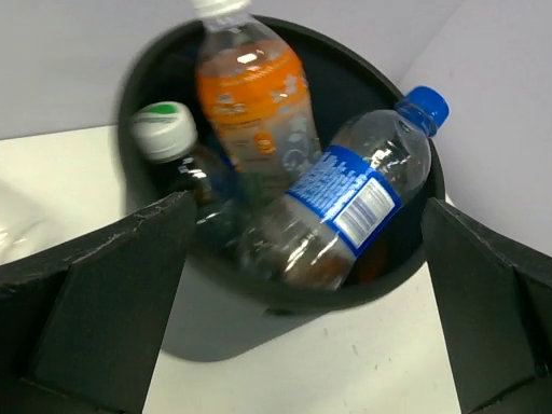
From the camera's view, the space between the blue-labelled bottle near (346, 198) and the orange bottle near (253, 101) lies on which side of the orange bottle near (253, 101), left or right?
Right.
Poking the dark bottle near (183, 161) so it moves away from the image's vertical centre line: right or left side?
Right.
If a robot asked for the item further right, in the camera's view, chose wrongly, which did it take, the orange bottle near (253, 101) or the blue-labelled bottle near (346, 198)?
The orange bottle.
